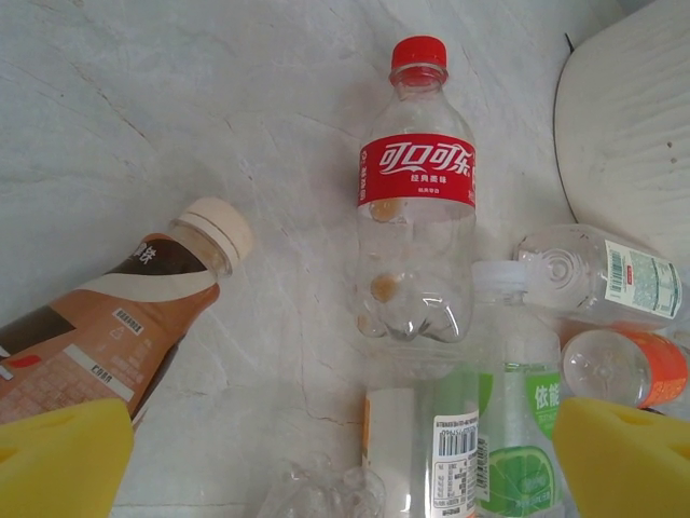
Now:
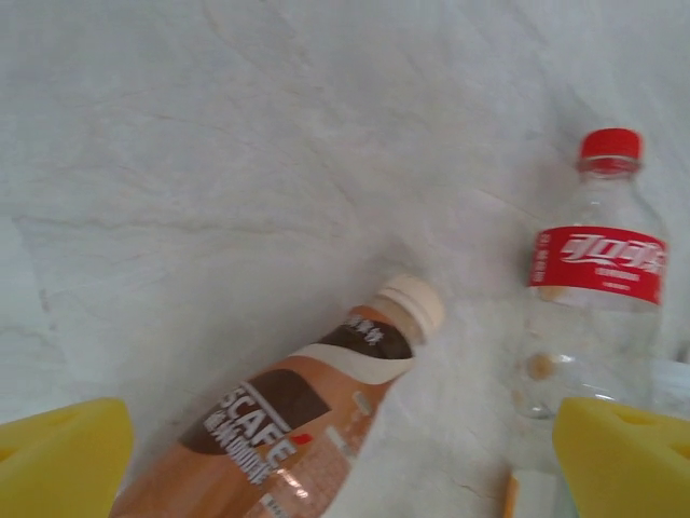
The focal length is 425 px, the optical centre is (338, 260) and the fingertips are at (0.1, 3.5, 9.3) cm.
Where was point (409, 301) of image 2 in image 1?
[206, 223]
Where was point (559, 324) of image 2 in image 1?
[395, 242]
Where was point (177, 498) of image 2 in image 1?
out of view
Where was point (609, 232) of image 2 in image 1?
[418, 138]
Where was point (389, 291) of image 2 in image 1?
[186, 216]
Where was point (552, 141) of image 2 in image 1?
[368, 59]
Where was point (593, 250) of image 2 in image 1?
[405, 158]
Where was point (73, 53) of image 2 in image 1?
out of view
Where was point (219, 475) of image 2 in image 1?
out of view
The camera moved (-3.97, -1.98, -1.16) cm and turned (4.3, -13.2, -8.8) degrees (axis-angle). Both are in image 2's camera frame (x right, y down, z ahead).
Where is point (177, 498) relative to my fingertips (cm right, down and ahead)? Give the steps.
Match in image 1: out of view, so can't triangulate
Estimated depth ≈ 13.6 cm
Right of the camera = (x − centre x) × depth ÷ focal length = (177 − 338) × 13.6 ÷ 425 = -5.2 cm
Down from the camera = (y − centre y) × depth ÷ focal length = (498 − 260) × 13.6 ÷ 425 = 7.6 cm
From the fingertips = (right, down, depth) − fingertips = (-5.2, 7.6, 13.6) − (0.1, 3.5, 9.3) = (-5.3, 4.1, 4.3) cm
If I closed now, would that point be between the fingertips? no
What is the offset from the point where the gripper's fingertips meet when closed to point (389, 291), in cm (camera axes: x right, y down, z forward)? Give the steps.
Match in image 1: (186, 216)
Lens distortion: small
Without the rotation = (186, 216) rotated by (-4.3, 13.2, 8.8) degrees = (296, 235)
Parallax in x = 296 − 389 = -93 px
Pixels from centre = 296 − 338 = -42 px
Depth = (focal length × move right − pixels from centre × move ahead) ÷ parallax = (425 × (-3.97) − (-42) × (-1.16)) ÷ (-93) = (-1687.25 − 48.72) ÷ (-93) = -1735.97 ÷ (-93) = 18.7 cm
Right of the camera = (x − centre x) × depth ÷ focal length = (389 − 338) × 18.7 ÷ 425 = 2.2 cm
Down from the camera = (y − centre y) × depth ÷ focal length = (291 − 260) × 18.7 ÷ 425 = 1.4 cm
From the fingertips = (right, down, depth) − fingertips = (2.2, 1.4, 18.7) − (0.1, 3.5, 9.3) = (2.1, -2.1, 9.4) cm
If I closed now, would that point be between the fingertips? no
